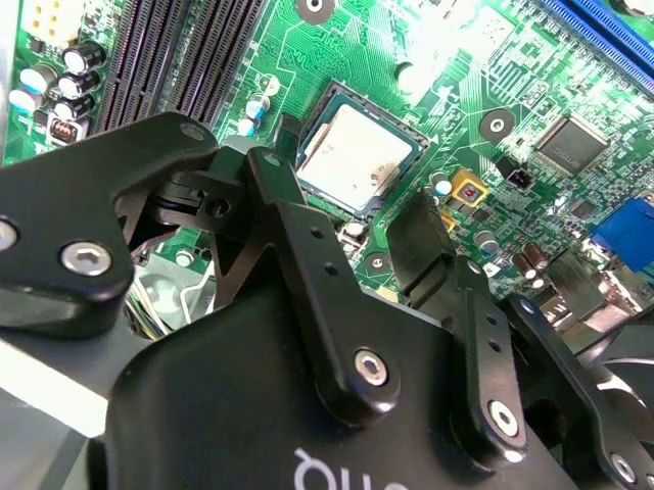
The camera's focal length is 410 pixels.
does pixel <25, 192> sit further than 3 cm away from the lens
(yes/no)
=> Yes.
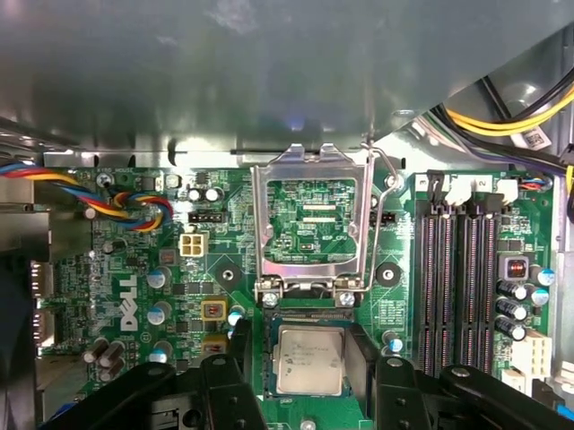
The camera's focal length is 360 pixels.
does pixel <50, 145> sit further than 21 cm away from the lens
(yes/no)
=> No.
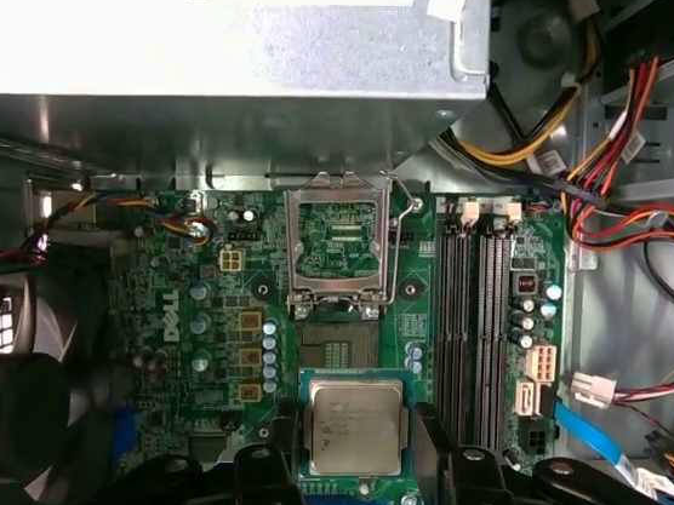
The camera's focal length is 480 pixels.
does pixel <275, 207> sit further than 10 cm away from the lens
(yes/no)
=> Yes.
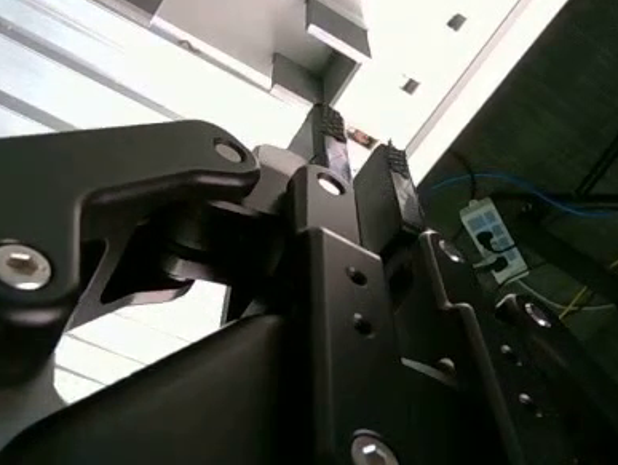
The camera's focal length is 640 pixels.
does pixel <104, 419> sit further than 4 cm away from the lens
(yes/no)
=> Yes.
